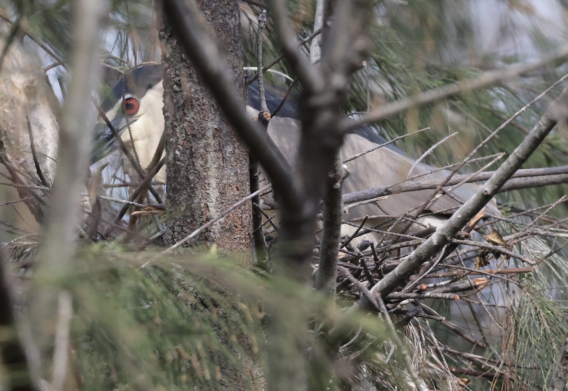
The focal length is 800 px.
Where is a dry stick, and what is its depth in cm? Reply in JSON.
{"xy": [253, 161], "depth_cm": 104.3}
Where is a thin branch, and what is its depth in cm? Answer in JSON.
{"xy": [215, 220], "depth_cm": 94.5}
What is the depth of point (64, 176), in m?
0.665
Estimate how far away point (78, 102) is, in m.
0.668
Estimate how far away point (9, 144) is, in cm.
127.4
